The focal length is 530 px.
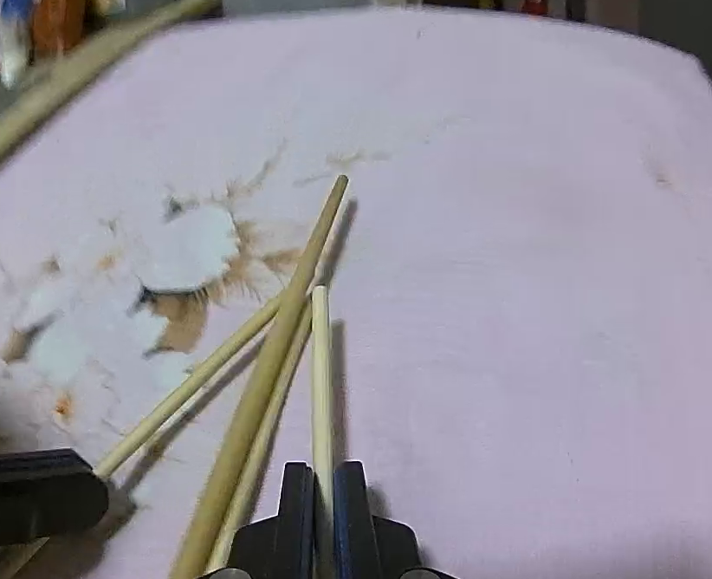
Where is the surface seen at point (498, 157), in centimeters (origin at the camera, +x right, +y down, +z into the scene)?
(6.1, -5.7, 21.9)

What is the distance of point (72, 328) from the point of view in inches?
7.29

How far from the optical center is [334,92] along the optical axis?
0.931 feet

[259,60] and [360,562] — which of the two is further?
[259,60]

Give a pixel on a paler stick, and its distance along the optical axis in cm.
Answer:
[320,370], 14.4 cm

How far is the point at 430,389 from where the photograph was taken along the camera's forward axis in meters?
0.145

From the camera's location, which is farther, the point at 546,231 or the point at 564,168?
the point at 564,168

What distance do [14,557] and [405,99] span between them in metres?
0.263

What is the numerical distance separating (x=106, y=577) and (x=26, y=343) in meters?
0.111

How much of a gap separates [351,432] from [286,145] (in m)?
0.159

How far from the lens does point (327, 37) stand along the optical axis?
0.349 metres

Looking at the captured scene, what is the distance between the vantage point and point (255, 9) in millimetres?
641

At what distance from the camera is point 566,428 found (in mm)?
128

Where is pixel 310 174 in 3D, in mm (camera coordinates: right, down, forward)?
(-19, -50, 230)

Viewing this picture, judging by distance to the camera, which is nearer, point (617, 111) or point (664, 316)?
point (664, 316)

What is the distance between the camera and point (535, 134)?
22.8 cm

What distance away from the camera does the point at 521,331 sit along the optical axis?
0.502ft

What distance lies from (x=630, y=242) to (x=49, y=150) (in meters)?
0.362
